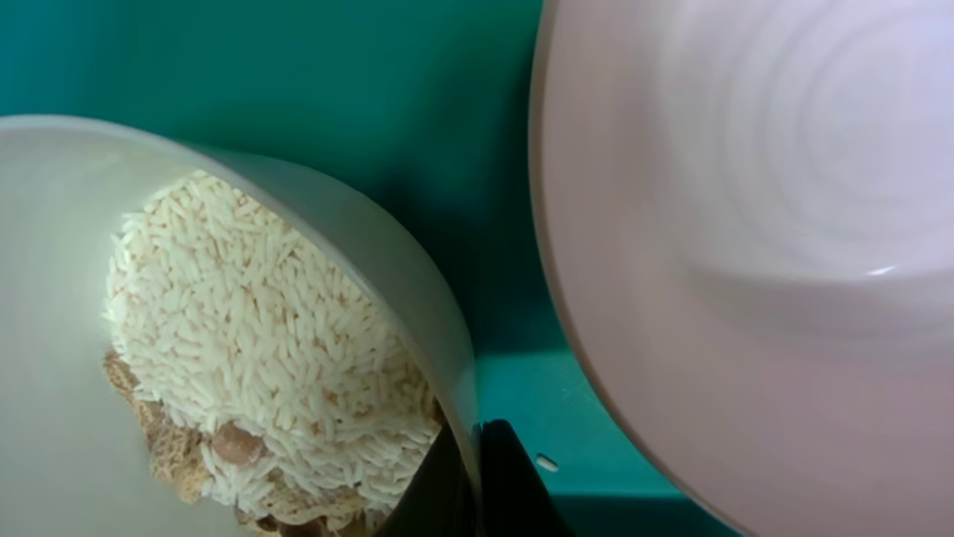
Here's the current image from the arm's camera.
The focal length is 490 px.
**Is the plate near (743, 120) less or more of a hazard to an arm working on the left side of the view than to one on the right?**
Less.

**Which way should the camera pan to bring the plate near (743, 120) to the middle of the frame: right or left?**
Right.

